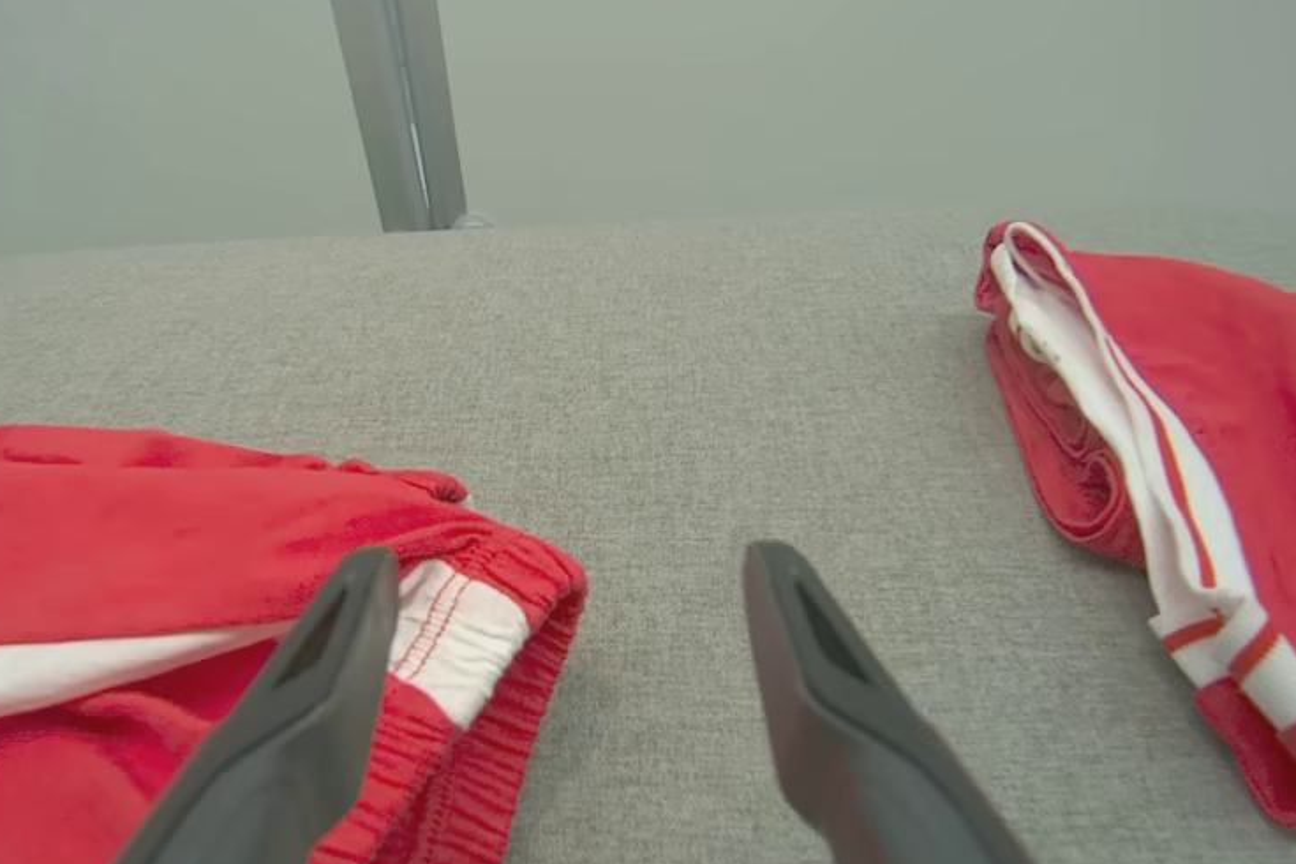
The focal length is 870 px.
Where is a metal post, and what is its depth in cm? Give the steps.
Location: (388, 48)
Opposite edges: (342, 54), (443, 39)
Apparent size = √((443 - 342)² + (54 - 39)²) = 102 px
Physical size ≈ 7.2 cm
Depth = focal length · physical size / apparent size = 870 · 7.2 / 102 = 61.4 cm
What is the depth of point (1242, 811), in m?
0.16
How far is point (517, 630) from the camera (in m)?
0.15
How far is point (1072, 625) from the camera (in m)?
0.20
